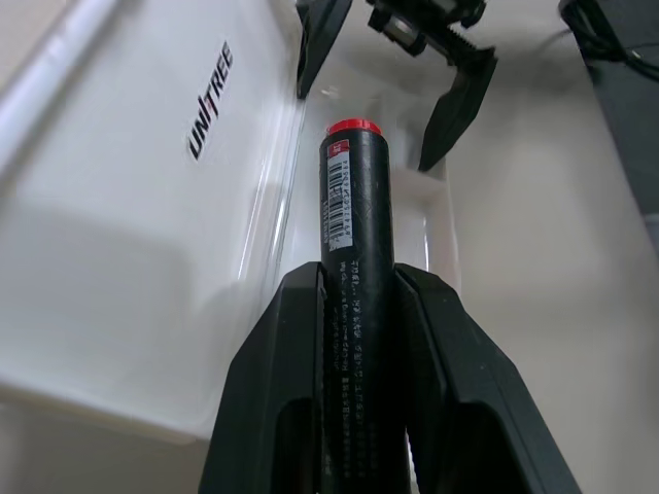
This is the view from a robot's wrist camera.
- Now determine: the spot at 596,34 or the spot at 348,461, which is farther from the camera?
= spot at 596,34
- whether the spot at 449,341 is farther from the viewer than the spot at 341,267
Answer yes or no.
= no
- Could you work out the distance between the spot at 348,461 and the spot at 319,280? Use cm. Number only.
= 3.5
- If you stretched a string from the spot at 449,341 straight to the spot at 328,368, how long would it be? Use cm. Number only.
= 2.7
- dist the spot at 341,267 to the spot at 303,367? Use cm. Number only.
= 3.2
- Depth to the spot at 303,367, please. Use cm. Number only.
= 6.1
